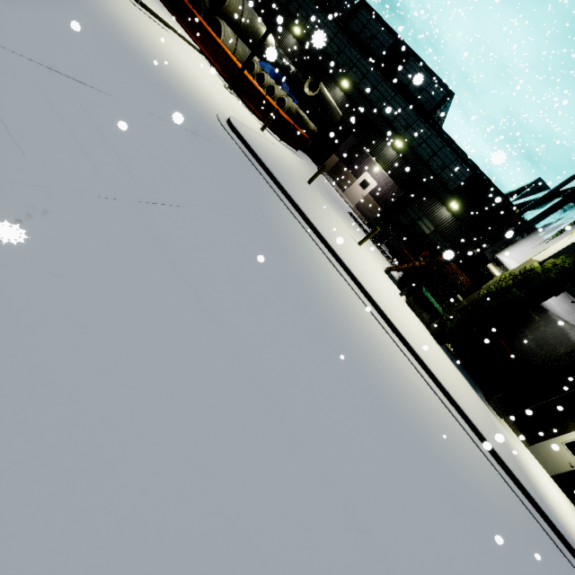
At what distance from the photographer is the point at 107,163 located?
4.34 metres

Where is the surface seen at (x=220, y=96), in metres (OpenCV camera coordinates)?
(-3.15, -9.00, 13.55)

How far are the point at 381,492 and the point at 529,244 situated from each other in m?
17.5

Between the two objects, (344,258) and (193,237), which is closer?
(193,237)

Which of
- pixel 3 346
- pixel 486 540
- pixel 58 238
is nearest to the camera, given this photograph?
pixel 3 346

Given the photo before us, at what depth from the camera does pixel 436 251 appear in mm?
21109

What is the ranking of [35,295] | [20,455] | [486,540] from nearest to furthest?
[20,455], [35,295], [486,540]

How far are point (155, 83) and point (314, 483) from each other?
407 inches

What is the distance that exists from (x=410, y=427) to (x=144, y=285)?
19.8 feet

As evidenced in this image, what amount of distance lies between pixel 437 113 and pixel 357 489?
89.2 ft

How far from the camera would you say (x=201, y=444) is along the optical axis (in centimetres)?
275

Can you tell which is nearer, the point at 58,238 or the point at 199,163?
the point at 58,238

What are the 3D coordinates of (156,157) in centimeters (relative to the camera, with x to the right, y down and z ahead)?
(-253, -252, 557)

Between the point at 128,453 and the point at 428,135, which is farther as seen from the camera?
the point at 428,135

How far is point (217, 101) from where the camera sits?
1259cm

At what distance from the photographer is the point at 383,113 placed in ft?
68.7

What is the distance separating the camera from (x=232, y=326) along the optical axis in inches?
161

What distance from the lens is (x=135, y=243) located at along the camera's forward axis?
3.74m

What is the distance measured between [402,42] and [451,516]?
2923 cm

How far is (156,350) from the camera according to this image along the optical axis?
9.88 feet

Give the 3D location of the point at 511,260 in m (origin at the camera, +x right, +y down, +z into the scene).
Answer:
(12.24, -1.45, 15.70)

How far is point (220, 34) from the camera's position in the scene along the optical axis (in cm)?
1892

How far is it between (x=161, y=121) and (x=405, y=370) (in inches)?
360
